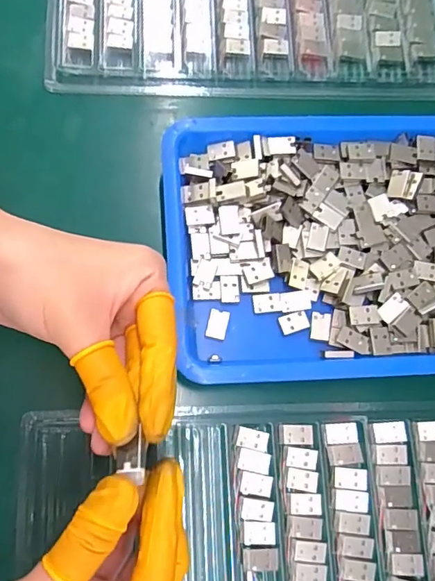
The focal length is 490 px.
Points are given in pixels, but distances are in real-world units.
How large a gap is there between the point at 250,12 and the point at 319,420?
298 mm

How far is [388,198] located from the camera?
33.7cm

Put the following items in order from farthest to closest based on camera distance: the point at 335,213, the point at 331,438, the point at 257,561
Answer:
the point at 335,213 > the point at 331,438 > the point at 257,561

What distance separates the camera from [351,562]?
0.903ft

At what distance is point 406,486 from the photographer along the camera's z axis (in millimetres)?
292

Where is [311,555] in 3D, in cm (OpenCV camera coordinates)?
(5.3, 15.1, 27.2)

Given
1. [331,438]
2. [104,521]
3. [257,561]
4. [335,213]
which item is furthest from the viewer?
[335,213]

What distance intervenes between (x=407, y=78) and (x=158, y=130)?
0.19 meters

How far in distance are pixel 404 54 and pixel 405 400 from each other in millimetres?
253

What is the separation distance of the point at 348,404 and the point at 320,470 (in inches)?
1.81

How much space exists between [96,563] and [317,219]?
0.24 metres

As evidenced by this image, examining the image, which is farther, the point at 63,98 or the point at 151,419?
the point at 63,98

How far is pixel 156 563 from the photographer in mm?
187

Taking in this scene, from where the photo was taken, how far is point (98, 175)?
343 mm

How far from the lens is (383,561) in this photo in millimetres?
278

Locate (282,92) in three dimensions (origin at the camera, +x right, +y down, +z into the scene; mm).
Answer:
(45, -141, 369)

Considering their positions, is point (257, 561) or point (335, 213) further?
point (335, 213)

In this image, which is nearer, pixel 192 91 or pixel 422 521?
pixel 422 521

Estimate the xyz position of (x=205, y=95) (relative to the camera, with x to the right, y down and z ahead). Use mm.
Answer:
(-10, -139, 364)

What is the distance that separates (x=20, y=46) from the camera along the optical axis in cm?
36.6

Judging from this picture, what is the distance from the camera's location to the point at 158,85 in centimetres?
36.0

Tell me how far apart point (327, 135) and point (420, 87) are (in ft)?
0.31

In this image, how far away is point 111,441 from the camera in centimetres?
18.8
